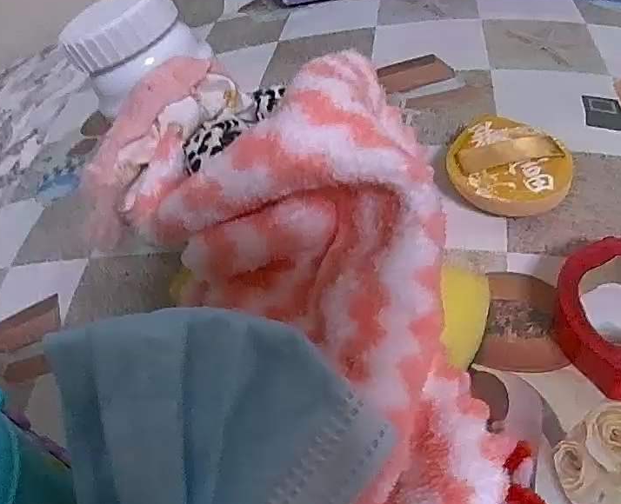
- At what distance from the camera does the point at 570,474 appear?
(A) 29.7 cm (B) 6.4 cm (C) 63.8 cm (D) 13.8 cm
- (D) 13.8 cm
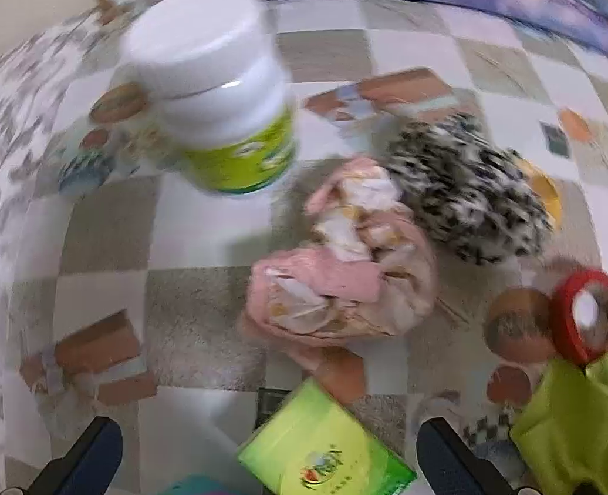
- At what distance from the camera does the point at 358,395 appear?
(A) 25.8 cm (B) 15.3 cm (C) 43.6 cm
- (B) 15.3 cm
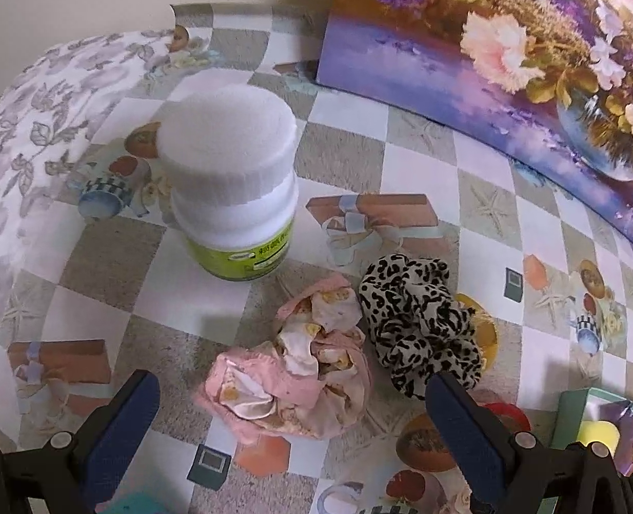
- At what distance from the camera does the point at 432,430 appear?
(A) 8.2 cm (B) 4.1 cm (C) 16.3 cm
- (C) 16.3 cm
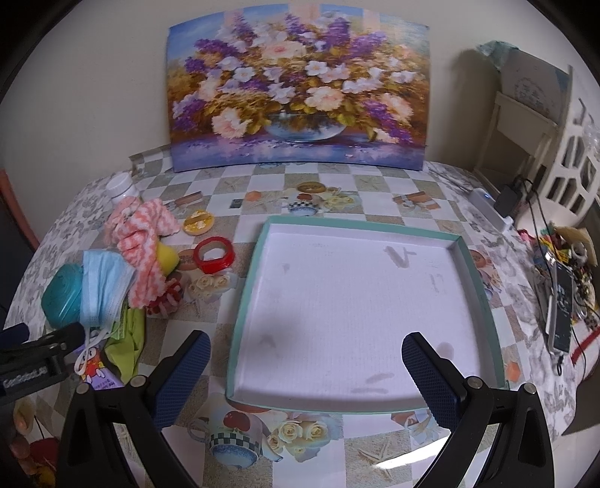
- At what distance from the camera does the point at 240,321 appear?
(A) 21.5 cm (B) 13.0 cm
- (A) 21.5 cm
